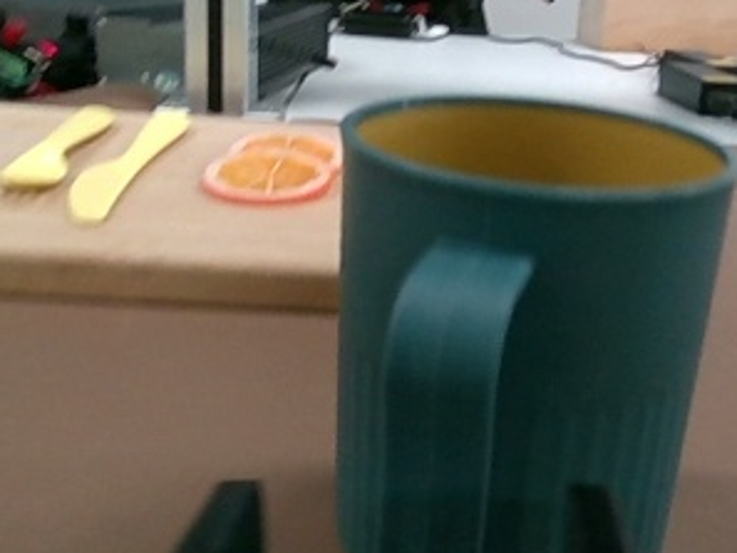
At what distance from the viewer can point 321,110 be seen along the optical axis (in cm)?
73.6

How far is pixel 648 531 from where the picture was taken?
0.194 meters

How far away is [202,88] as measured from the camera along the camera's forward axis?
617 mm

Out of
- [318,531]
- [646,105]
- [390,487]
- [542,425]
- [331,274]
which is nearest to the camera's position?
[390,487]

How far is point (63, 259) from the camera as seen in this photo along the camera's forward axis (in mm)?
353

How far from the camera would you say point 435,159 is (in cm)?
22.7

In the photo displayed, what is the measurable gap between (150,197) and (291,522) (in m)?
0.216

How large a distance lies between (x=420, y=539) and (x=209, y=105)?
50.7 centimetres

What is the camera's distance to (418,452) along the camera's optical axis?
14.5 centimetres

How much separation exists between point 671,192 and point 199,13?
489 millimetres

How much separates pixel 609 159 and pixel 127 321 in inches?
7.36

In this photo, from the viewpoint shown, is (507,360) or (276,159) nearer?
(507,360)

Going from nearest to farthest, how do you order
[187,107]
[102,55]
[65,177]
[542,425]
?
[542,425]
[65,177]
[187,107]
[102,55]

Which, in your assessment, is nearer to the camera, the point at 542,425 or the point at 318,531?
the point at 542,425

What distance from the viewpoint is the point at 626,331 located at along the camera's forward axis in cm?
16.7

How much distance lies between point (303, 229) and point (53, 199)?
0.106 meters

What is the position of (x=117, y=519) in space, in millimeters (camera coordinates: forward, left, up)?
(234, 57, -56)

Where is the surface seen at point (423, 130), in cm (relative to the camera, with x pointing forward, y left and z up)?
(22.4, -1.3, 3.4)

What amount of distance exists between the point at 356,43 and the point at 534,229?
99.2cm

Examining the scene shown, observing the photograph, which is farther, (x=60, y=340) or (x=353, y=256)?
(x=60, y=340)

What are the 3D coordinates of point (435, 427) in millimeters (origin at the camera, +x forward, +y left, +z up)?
(144, -10, -22)

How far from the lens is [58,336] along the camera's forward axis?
0.328m

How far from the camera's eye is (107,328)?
1.094 ft
